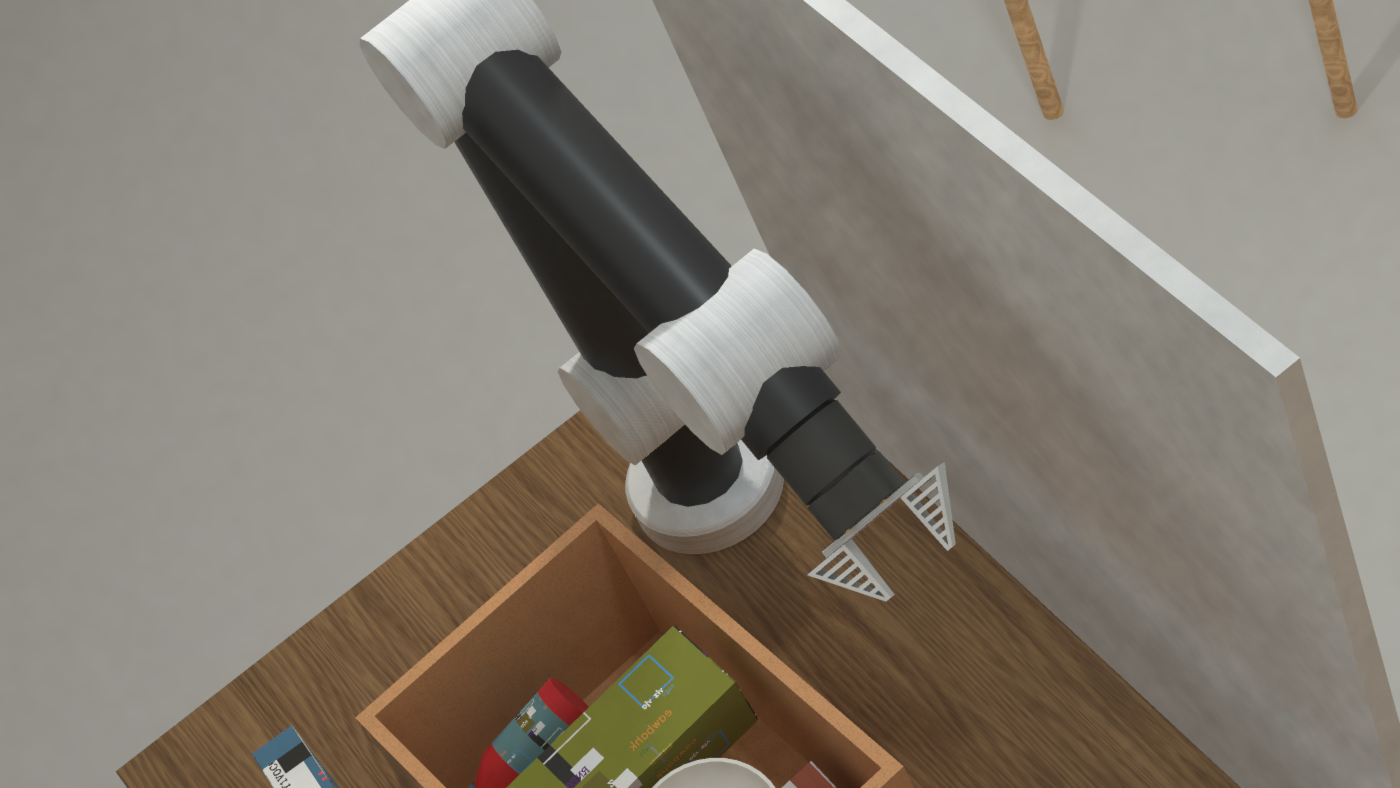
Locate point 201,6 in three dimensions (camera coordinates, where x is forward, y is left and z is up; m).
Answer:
(4.884, 0.743, 0.578)

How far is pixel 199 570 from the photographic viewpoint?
421.7cm

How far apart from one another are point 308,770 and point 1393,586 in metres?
1.535

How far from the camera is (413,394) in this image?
4.286 metres

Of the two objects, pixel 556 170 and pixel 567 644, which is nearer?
pixel 556 170

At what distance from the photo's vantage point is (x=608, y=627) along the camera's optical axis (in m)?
2.716

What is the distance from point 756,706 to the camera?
2.650 meters

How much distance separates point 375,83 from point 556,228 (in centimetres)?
231.1

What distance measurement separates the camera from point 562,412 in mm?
4189

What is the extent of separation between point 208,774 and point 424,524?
4.389 ft

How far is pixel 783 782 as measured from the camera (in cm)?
263.4

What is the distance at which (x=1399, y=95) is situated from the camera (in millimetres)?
4079

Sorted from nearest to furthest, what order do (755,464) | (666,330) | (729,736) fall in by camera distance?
(666,330), (729,736), (755,464)

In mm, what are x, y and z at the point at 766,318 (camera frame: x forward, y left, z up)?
(2334, -47, 54)

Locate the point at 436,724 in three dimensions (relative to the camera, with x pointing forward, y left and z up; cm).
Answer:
(264.0, 21.2, -26.6)

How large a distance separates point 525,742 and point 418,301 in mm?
1839

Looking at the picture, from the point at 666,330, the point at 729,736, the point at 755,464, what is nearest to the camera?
the point at 666,330

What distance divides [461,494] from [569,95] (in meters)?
1.786

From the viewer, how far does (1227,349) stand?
2074 millimetres

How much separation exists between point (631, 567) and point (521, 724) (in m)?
0.158

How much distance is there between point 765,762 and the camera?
2.651 metres
